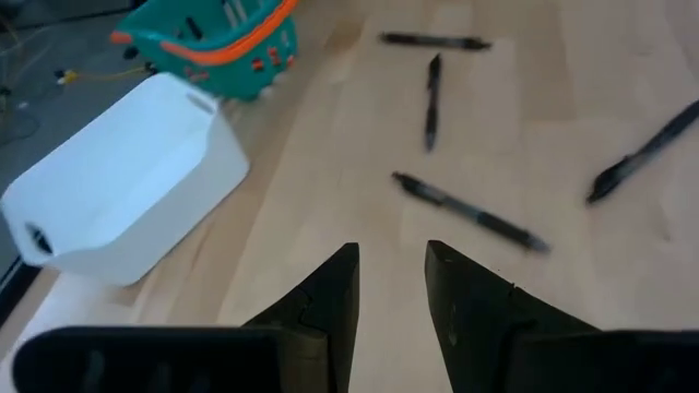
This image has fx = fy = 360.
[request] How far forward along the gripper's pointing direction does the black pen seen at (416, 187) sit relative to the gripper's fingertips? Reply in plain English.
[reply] The forward offset of the black pen seen at (416, 187) from the gripper's fingertips along the approach axis is 7.9 in.
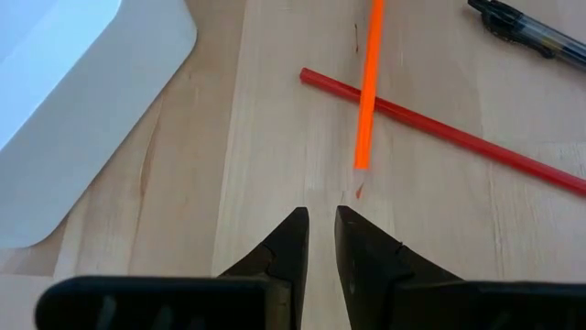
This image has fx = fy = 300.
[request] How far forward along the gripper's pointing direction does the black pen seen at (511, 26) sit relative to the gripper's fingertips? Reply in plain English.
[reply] The forward offset of the black pen seen at (511, 26) from the gripper's fingertips along the approach axis is 3.3 in.
